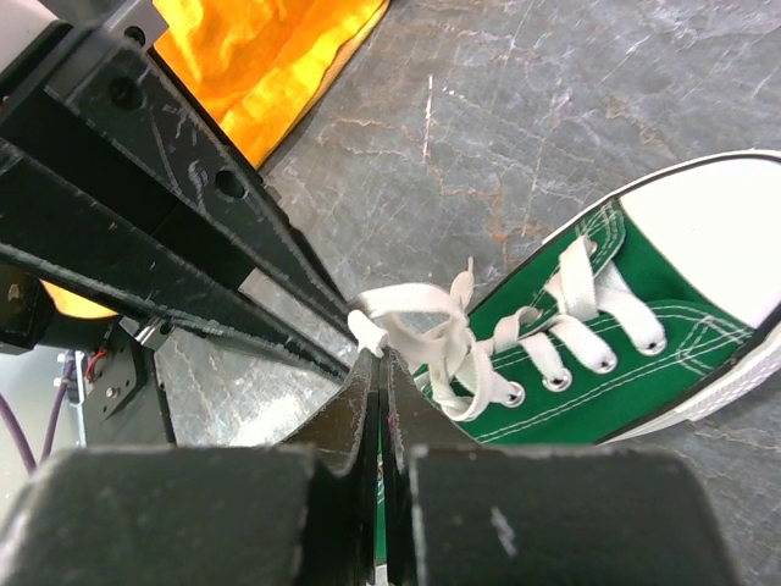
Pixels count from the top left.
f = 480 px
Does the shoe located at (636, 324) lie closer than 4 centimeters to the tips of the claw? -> no
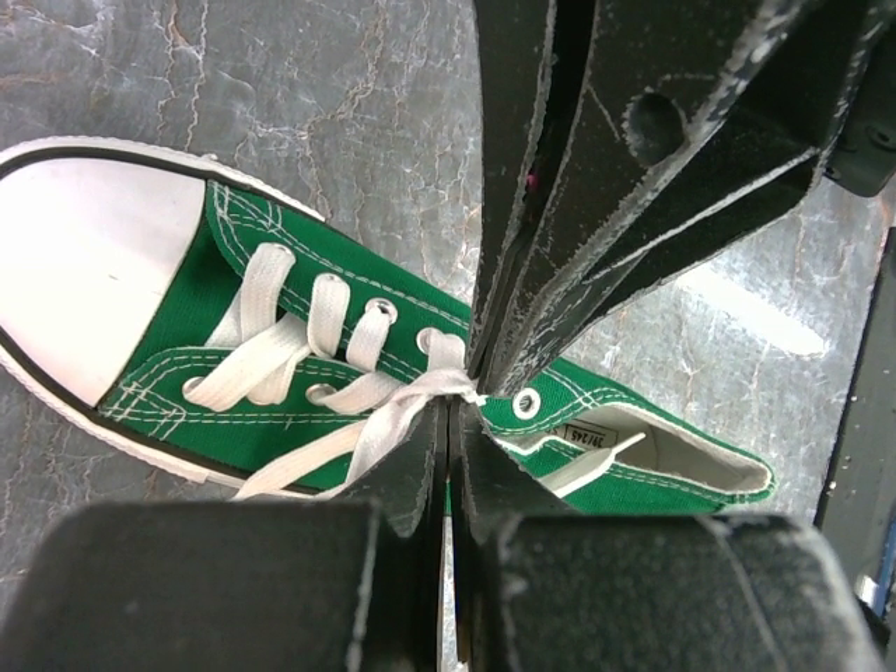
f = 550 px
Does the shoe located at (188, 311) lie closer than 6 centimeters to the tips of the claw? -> no
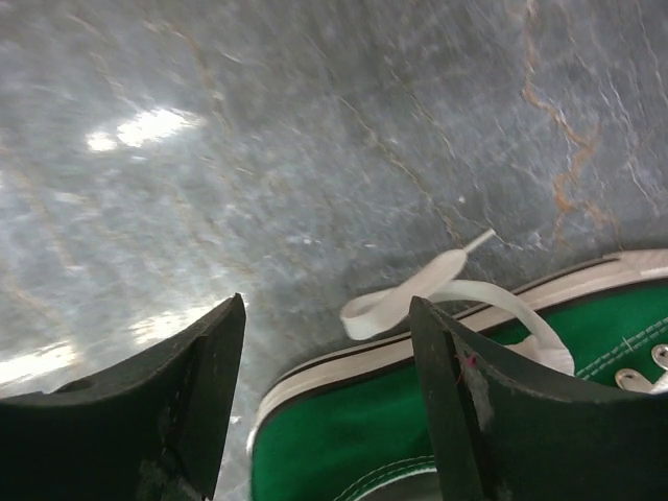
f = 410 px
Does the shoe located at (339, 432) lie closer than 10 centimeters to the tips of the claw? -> yes
